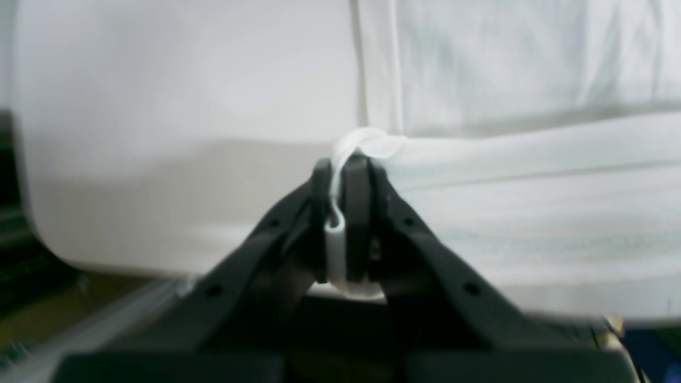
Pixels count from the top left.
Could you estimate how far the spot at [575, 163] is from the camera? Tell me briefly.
Approximately 14.8 centimeters.
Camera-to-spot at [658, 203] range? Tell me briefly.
Depth: 14.3 centimeters.
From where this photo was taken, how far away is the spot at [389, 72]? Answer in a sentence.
It's roughly 17.7 centimeters from the lens.
